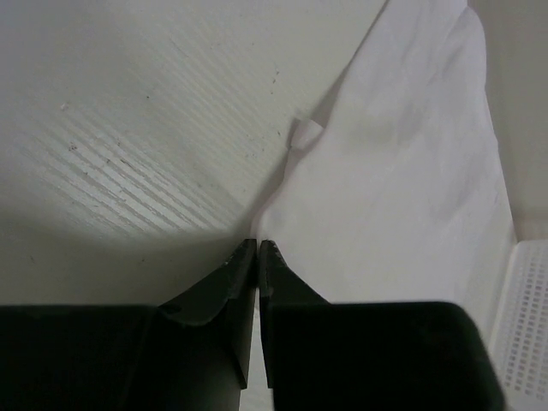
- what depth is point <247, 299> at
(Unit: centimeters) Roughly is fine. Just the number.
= 11
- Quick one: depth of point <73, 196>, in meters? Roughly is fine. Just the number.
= 0.10
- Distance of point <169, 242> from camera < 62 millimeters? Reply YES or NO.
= NO.
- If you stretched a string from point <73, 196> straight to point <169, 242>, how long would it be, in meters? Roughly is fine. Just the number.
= 0.04
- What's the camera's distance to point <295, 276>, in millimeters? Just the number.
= 98
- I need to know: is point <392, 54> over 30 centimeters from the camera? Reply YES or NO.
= NO.
